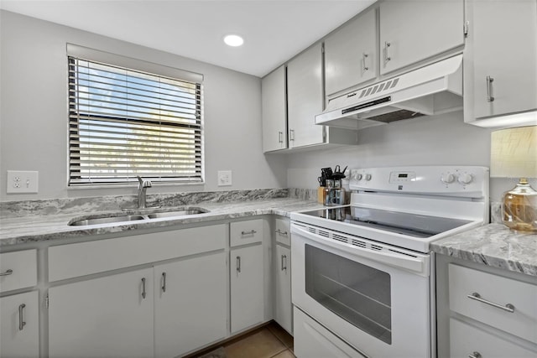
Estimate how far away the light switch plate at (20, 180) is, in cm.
154.8
